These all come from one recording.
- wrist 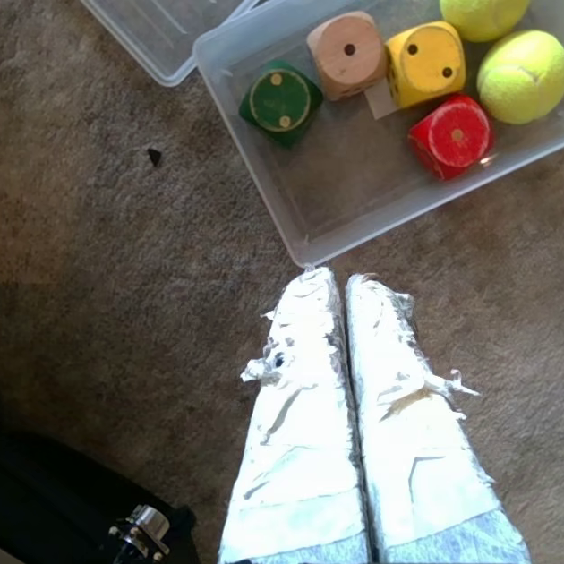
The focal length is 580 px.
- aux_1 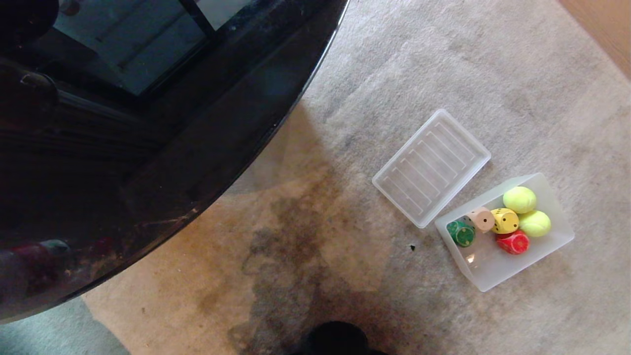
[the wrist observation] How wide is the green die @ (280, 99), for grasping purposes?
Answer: The green die @ (280, 99): about 50 millimetres.
